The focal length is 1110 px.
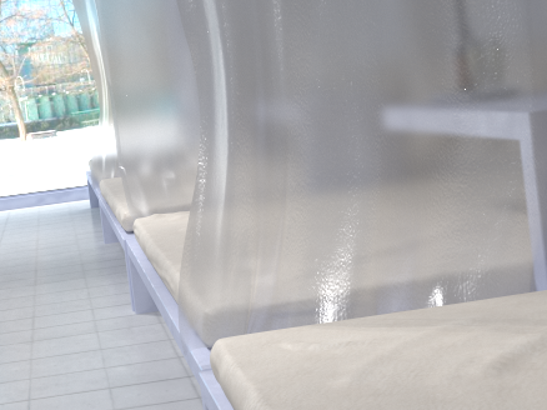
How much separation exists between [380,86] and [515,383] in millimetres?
839

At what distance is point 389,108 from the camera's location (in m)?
2.38

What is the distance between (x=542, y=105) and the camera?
2420 millimetres

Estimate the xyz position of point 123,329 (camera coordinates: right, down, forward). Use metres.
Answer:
(-0.58, 0.48, 4.25)

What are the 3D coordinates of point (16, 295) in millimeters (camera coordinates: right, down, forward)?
(-1221, 434, 5212)

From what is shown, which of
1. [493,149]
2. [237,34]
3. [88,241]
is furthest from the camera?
[88,241]

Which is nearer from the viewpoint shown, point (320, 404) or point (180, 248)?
point (320, 404)

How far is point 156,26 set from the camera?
4.47m

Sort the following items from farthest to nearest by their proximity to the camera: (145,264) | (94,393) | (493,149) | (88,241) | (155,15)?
(88,241), (155,15), (145,264), (94,393), (493,149)

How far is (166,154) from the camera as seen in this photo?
453cm

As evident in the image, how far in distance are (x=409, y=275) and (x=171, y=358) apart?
4.80 feet

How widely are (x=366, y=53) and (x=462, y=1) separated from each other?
247 millimetres

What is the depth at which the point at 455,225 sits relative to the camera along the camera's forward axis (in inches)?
97.7

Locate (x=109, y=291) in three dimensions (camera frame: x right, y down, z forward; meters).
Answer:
(-0.75, 0.40, 5.06)

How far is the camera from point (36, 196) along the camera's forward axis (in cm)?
948

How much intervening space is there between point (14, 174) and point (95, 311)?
670 centimetres

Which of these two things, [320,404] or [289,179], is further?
[289,179]

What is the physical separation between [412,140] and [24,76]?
9056mm

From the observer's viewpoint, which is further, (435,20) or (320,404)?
(435,20)

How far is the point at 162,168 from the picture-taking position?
4530 millimetres

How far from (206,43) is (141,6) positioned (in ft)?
7.10

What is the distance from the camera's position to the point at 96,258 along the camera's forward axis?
6.13 meters

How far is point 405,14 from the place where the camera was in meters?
2.39
